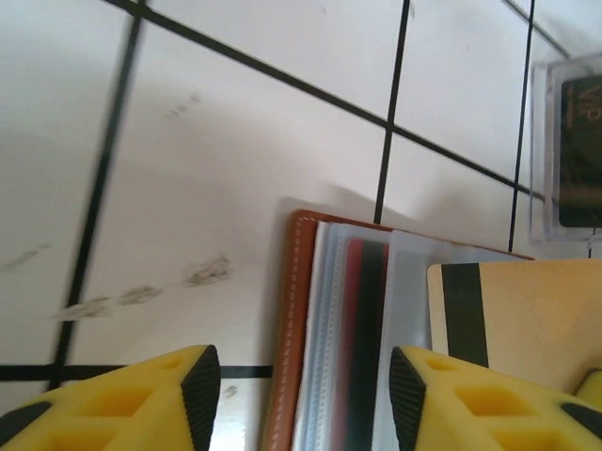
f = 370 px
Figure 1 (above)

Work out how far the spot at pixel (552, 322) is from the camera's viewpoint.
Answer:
Approximately 119 mm.
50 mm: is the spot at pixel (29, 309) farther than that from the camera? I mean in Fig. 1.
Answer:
Yes
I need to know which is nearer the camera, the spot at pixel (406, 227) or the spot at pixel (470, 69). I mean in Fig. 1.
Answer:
I'd say the spot at pixel (406, 227).
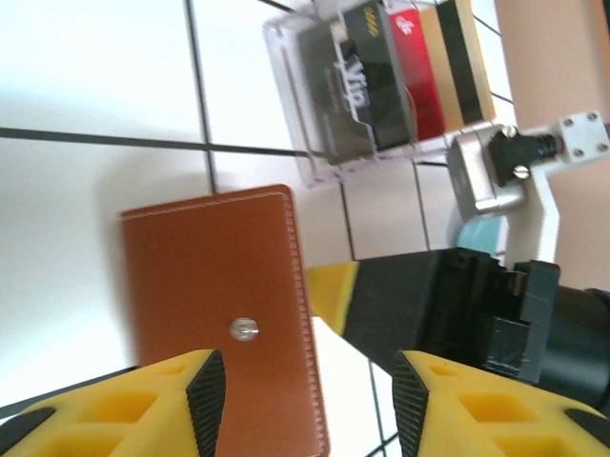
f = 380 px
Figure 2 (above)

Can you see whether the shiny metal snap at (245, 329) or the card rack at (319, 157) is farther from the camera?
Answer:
The card rack, I'd say.
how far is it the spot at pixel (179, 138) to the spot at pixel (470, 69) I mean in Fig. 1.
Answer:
I'd say 153 mm.
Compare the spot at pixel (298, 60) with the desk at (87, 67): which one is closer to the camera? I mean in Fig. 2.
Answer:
That would be the desk at (87, 67).
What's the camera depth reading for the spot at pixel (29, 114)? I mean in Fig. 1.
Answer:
The depth is 91 mm.
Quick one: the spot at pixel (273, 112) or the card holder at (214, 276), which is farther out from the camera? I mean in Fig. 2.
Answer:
Looks like the spot at pixel (273, 112).
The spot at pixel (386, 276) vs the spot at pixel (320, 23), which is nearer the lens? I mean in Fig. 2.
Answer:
The spot at pixel (386, 276) is closest.
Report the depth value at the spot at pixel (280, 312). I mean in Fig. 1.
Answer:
125 mm, roughly.
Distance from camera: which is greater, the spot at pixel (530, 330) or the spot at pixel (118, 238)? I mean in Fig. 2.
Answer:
I'd go with the spot at pixel (118, 238).
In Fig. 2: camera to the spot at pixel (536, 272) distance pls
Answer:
132 mm from the camera.
